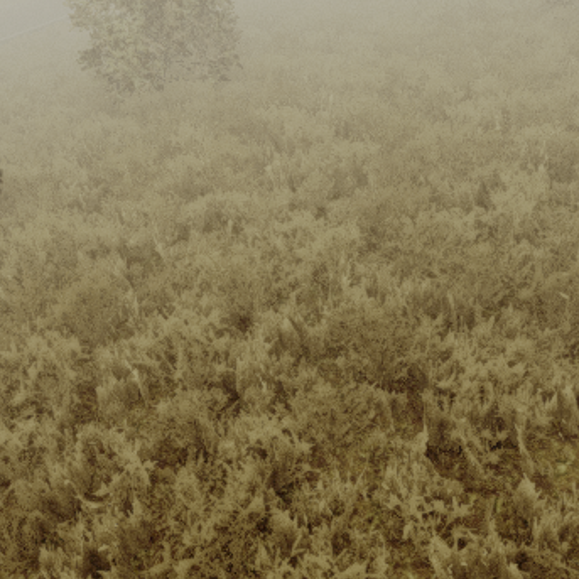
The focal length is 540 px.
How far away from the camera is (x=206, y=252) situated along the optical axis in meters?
4.81

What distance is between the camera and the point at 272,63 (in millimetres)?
9834

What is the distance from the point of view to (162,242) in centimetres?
558

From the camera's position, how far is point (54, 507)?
10.8 feet

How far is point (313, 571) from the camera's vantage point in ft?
7.76

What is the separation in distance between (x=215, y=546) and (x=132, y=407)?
1.67 m

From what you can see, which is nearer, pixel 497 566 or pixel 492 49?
pixel 497 566

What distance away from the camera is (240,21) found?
1396cm

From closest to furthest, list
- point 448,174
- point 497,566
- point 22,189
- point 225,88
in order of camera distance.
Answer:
1. point 497,566
2. point 448,174
3. point 22,189
4. point 225,88

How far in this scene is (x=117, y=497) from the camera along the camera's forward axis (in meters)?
3.17

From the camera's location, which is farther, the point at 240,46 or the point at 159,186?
the point at 240,46

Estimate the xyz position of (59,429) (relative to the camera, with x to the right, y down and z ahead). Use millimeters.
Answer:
(-1582, 942, 3760)

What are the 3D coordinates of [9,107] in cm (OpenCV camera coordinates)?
(-519, -340, 958)

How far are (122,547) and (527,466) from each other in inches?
90.7

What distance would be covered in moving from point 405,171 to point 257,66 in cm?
510

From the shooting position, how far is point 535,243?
466cm

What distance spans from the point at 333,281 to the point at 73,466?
2559 mm

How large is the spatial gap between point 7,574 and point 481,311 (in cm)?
360

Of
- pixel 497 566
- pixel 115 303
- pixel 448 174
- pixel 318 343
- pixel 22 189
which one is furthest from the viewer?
pixel 22 189

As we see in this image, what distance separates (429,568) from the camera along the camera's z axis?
2957 mm

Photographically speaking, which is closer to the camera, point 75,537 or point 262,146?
point 75,537

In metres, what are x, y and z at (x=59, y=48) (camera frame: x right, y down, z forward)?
(-6.69, -7.06, 14.93)

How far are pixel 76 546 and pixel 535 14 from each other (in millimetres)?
12765
